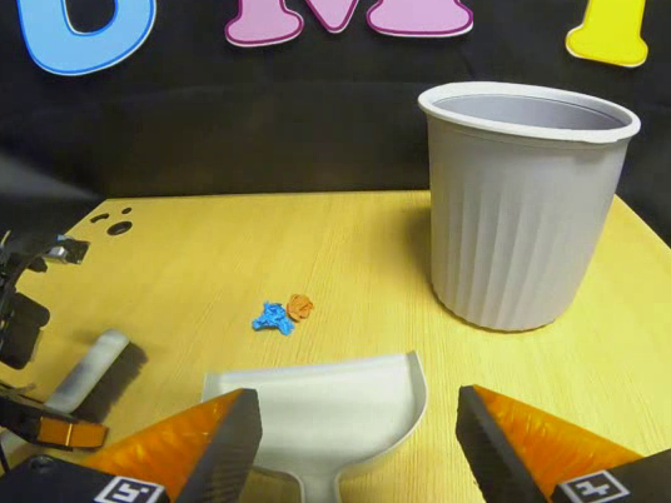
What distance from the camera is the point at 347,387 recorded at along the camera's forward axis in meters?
0.367

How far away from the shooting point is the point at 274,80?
55.4 cm

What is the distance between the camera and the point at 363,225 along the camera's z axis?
0.636 meters

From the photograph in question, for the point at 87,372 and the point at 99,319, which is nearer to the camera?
the point at 87,372

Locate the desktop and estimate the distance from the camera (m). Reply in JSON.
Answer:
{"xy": [654, 362], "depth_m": 0.316}

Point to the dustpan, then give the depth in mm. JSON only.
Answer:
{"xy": [322, 406], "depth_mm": 349}

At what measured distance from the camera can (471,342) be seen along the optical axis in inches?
16.09

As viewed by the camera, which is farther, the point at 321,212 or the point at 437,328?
the point at 321,212

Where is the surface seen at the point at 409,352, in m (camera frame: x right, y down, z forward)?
(0.074, 0.117, 0.390)

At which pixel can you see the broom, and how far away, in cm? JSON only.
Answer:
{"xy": [90, 369], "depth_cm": 33.5}

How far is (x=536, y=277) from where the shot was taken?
34.3 centimetres

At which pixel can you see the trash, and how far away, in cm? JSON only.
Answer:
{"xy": [278, 314], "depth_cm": 45.3}

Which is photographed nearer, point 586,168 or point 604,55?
point 586,168

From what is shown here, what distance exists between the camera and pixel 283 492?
0.905ft

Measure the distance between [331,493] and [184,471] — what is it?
23.3 cm

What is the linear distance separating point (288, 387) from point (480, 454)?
28.4cm

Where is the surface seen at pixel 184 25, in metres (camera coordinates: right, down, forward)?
(-0.236, -0.381, 0.485)

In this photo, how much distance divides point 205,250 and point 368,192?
12.28 inches

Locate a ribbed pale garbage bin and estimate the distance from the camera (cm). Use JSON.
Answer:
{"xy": [527, 200], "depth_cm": 29.2}

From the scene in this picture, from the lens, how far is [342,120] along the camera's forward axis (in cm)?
59.9

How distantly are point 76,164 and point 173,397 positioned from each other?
60.4 cm

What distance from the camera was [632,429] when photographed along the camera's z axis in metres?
0.260
